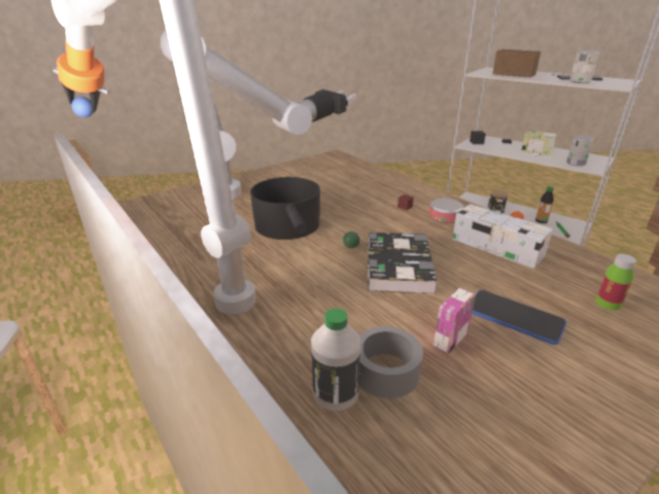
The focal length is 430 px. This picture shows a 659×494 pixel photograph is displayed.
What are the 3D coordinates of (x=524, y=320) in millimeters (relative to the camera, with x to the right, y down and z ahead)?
(342, 129, 754)

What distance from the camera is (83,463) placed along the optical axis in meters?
1.336

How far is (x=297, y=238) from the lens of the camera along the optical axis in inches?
40.49

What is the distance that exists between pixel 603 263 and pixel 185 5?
36.57 inches

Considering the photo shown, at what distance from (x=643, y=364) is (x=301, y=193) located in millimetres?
797

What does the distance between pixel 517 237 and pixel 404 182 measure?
0.490 meters

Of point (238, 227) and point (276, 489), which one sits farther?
point (238, 227)

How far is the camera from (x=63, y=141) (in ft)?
3.353

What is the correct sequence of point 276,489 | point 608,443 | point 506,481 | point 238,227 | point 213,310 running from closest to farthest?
point 276,489 < point 506,481 < point 608,443 < point 238,227 < point 213,310

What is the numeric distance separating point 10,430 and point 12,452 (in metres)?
0.098

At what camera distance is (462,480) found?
1.691 ft

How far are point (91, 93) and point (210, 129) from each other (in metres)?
0.404

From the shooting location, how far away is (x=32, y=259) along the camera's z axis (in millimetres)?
2376

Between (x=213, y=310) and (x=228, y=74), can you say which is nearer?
(x=213, y=310)

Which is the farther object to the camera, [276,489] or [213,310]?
[213,310]

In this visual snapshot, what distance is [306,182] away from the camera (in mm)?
1110

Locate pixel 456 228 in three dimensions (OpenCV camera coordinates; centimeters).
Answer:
(29.6, -4.2, 100.3)

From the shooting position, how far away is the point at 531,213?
2111 mm

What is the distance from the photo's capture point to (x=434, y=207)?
109.8 cm

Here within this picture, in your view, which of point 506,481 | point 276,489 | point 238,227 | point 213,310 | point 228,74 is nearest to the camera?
point 276,489

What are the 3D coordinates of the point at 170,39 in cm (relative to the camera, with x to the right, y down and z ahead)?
(-21.9, -28.5, 59.2)

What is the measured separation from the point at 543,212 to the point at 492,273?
50.71 inches

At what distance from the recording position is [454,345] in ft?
2.307
